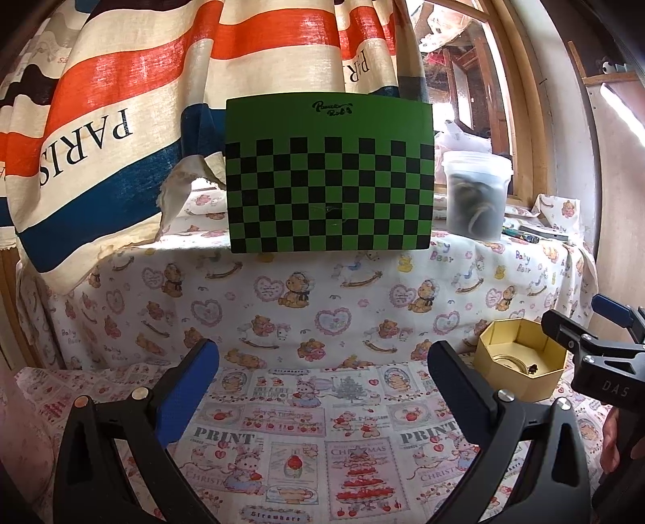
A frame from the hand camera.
### quick q: the spot at (462, 244) under 0.5 m from the cam?
(A) Yes
(B) No
A

### quick q: the spot at (414, 443) under 0.31 m from the cam?
(A) Yes
(B) No
A

### quick q: the spot at (290, 140) under 0.24 m from the cam?
(A) Yes
(B) No
A

### quick q: the spot at (494, 133) under 0.3 m from the cam?
(A) No
(B) Yes
A

### quick q: the spot at (224, 462) under 0.3 m from the cam?
(A) Yes
(B) No
A

### quick q: the spot at (279, 275) under 0.09 m from the cam?
(A) Yes
(B) No
B

### distance camera the spot at (475, 329)
(A) 0.494 m
(B) 0.141 m
(C) 0.075 m
(D) 0.264 m
D

### How far is the spot at (279, 275) to the spot at (414, 443)?
(A) 0.194 m
(B) 0.107 m
A

